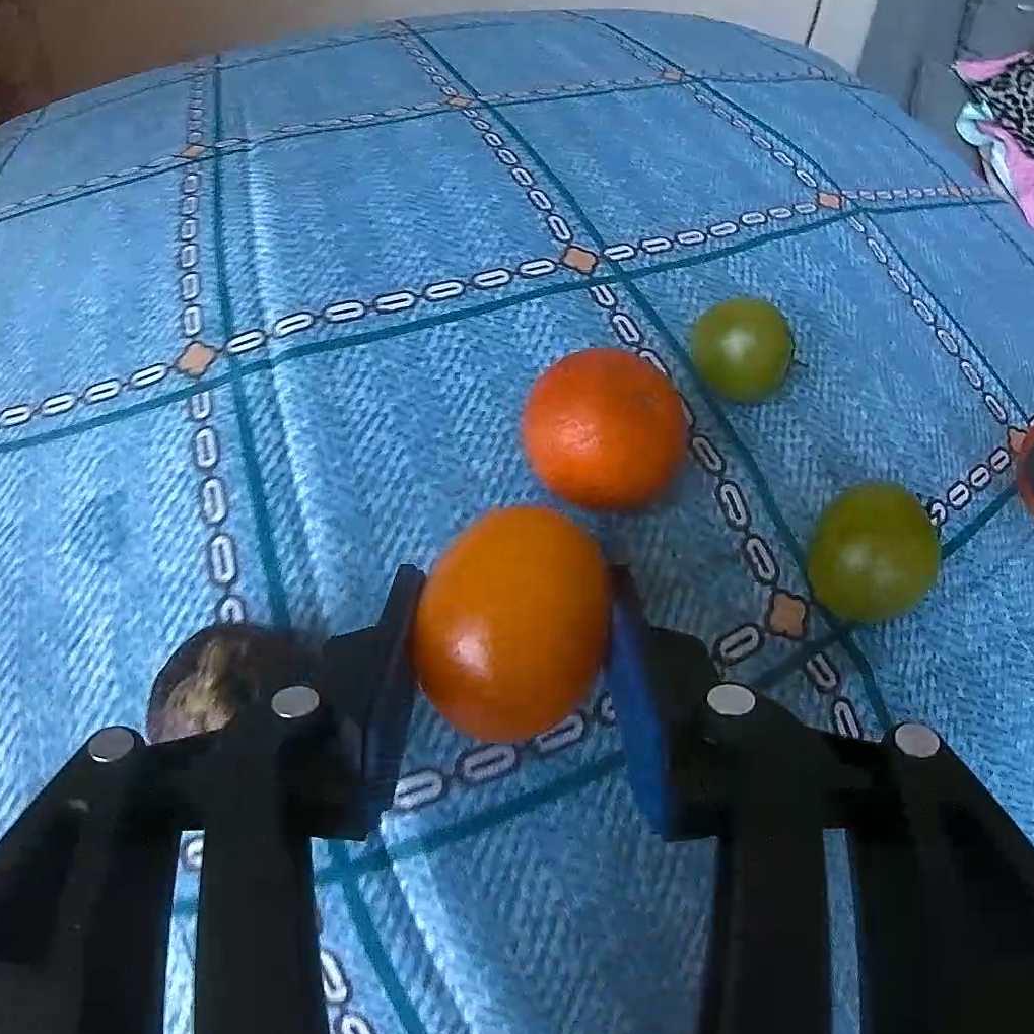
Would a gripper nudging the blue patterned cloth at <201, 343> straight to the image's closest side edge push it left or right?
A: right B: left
B
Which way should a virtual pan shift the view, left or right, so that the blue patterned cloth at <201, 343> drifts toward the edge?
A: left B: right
B
